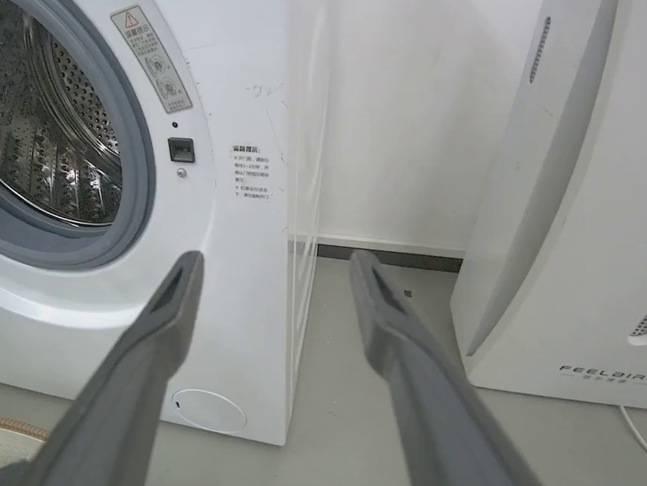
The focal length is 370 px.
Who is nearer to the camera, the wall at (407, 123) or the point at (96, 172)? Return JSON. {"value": "point at (96, 172)"}
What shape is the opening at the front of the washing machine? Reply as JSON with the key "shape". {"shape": "round"}
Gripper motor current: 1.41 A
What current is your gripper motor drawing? My gripper motor is drawing 1.41 A.
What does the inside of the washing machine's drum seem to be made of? Shiny perforated metal
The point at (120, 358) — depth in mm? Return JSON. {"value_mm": 69}
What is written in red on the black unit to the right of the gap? The unit on the right is white rather than black, and the lettering on it is dark, reading "FEELAIR".
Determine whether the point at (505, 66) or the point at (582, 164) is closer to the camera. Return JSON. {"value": "point at (582, 164)"}
